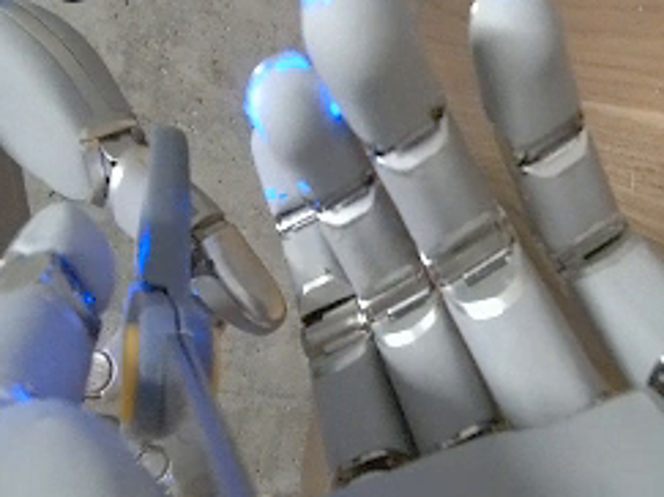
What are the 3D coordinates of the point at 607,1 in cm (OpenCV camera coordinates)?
(13.3, -10.8, 28.5)

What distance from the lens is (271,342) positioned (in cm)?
92.0

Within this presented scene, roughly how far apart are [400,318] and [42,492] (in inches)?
2.41

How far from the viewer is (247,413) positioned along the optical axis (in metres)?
0.942

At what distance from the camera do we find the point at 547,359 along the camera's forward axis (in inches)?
3.39

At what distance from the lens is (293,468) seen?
0.968 metres

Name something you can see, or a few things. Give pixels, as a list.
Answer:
- scissors [165,293]

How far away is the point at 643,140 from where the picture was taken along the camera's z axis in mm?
248

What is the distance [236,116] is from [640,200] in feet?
2.127

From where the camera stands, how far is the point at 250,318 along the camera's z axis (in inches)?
7.45

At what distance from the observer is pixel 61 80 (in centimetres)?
18.9

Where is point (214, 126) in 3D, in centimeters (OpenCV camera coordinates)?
(-15.0, -14.5, 82.5)

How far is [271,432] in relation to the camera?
0.952 meters
